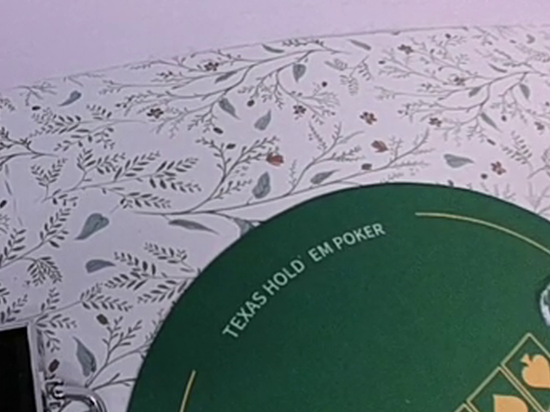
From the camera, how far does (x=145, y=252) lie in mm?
423

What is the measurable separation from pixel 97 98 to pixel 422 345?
15.11 inches

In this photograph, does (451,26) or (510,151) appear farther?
(451,26)

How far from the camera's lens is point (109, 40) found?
1.747 ft

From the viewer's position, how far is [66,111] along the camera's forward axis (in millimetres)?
512

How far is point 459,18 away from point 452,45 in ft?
0.176

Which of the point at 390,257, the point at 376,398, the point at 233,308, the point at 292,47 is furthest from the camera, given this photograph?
the point at 292,47

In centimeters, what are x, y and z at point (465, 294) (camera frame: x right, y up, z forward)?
(15.8, -7.0, 42.9)

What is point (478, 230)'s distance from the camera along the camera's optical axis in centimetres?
47.1

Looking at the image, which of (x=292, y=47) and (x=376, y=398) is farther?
(x=292, y=47)

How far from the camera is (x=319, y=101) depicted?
0.554 meters

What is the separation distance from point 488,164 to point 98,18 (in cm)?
41.6

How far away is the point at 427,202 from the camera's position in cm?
48.4

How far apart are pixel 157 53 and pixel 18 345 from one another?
357 millimetres

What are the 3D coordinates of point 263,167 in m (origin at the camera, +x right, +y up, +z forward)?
(-0.010, 0.034, 0.489)

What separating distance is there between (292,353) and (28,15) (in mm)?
396

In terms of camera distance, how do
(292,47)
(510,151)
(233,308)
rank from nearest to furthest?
1. (233,308)
2. (510,151)
3. (292,47)

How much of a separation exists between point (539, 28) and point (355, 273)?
542mm

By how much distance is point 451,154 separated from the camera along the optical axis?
1.736 feet

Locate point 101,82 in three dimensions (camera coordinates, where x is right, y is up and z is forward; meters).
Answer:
(-0.178, 0.131, 0.543)

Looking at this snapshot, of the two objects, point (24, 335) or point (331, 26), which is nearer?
point (24, 335)

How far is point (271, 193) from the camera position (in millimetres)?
473

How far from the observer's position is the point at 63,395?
326mm
